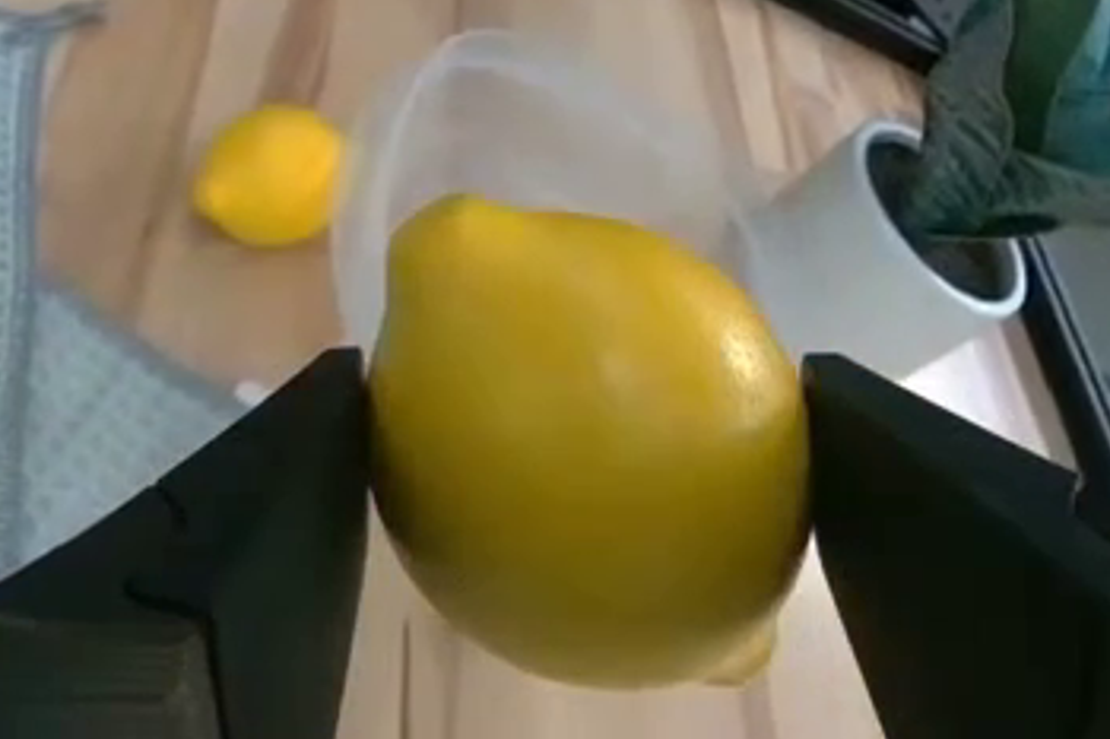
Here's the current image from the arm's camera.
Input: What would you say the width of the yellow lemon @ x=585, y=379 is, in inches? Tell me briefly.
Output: About 1.6 inches across.
